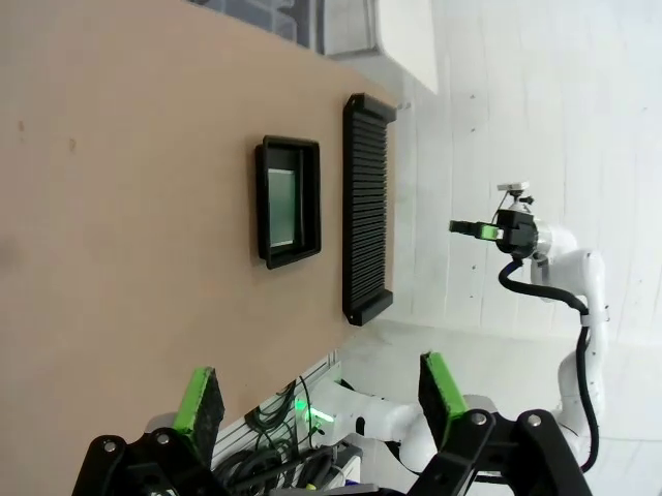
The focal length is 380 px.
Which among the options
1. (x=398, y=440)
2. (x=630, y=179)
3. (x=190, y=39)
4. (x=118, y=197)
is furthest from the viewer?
(x=630, y=179)

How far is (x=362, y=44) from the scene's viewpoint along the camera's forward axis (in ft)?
6.568

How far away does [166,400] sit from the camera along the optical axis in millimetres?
409

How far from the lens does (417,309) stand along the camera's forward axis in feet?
6.556

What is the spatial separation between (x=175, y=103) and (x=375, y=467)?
2.485 meters

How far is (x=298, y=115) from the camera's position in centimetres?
59.2

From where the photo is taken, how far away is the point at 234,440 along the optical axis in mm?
732

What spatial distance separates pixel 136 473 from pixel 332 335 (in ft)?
2.260

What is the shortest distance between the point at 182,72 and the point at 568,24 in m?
1.946

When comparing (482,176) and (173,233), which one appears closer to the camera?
(173,233)

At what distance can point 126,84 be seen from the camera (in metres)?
0.326

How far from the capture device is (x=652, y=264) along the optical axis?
4.379ft

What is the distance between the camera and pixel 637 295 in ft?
4.562

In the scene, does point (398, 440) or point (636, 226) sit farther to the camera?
point (636, 226)

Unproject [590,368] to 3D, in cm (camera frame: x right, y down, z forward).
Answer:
(50.6, 22.5, 57.6)

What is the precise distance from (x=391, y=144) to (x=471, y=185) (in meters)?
1.010

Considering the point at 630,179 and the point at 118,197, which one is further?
the point at 630,179

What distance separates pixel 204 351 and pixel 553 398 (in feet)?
6.011

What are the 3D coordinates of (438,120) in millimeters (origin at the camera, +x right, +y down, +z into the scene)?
(578, -703, 1848)

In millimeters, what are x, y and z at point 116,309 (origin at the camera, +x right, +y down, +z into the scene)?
(-225, 60, 349)

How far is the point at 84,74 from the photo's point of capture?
28.1cm

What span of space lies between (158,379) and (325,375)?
2.174ft

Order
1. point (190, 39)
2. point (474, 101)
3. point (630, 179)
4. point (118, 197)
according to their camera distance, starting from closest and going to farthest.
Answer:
1. point (118, 197)
2. point (190, 39)
3. point (630, 179)
4. point (474, 101)
